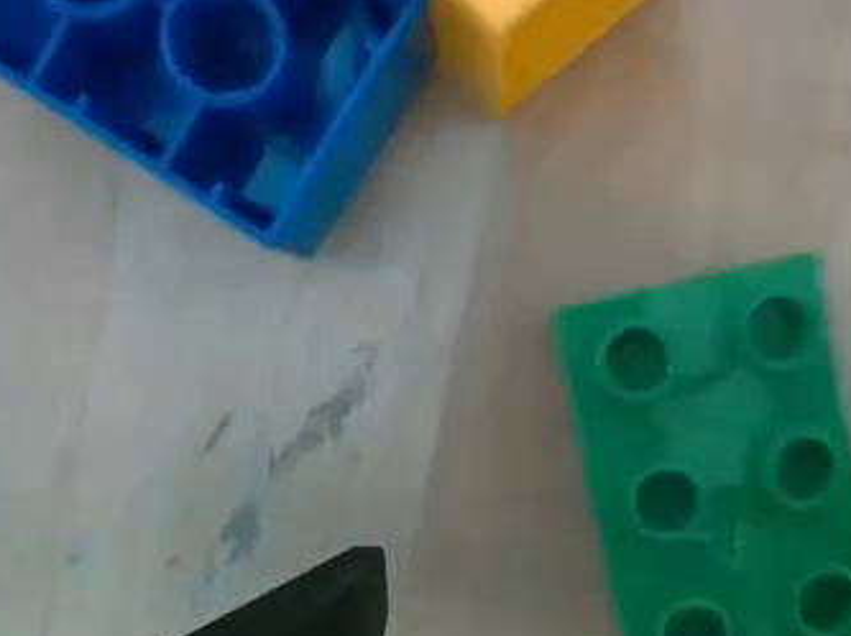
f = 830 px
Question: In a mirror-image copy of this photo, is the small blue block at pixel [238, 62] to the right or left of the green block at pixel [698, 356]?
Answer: right

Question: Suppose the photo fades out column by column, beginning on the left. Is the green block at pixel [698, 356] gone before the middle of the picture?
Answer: no

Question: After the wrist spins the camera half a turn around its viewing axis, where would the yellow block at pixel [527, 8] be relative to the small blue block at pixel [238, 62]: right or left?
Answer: left

